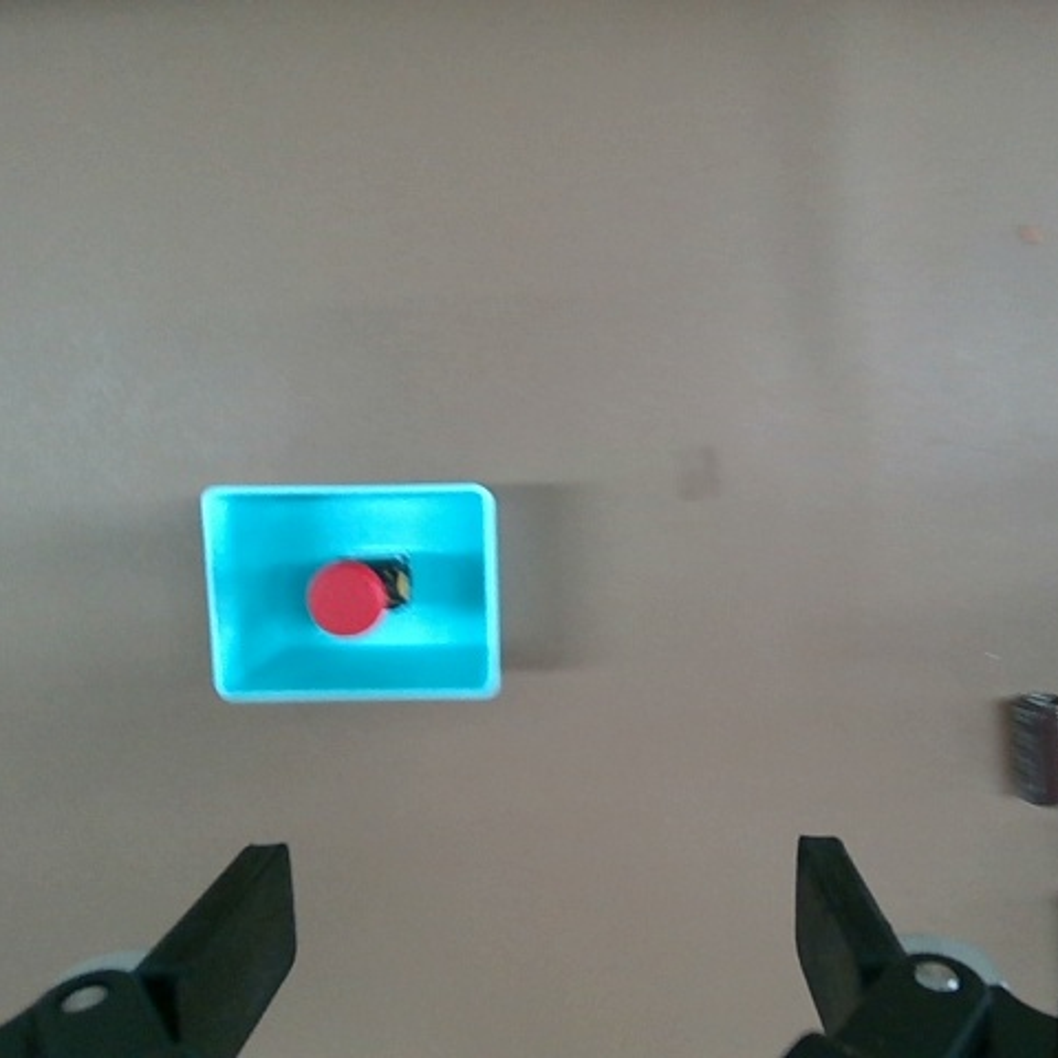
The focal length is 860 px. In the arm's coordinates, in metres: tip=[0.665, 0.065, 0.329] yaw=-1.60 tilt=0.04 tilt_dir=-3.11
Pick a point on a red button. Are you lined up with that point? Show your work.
Red button: pixel (344, 589)
Going straight down, the gripper lands at: (585, 569)
Gap right in the image ≈ -0.117 m
Gap up in the image ≈ 0.005 m, ignoring height (the point only appears below the landing spot because of the viewpoint)
Image right, in the arm's axes = (cos(yaw), sin(yaw)) = (cos(-1.60), sin(-1.60)) = (-0.029, -1.000)
Image up, in the arm's axes = (-sin(yaw), cos(yaw)) = (1.000, -0.029)
Move = gap right × image right + gap up × image up = -0.117 × (-0.029, -1.000) + 0.005 × (1.000, -0.029) = (0.008, 0.117) m
New position = tip + move = (0.665, 0.065) + (0.008, 0.117) = (0.673, 0.182) m
Length of the move = √(0.008² + 0.117²) = 0.117 m
Lined up (within 0.02 m)? 0.117 ≥ 0.02, so no
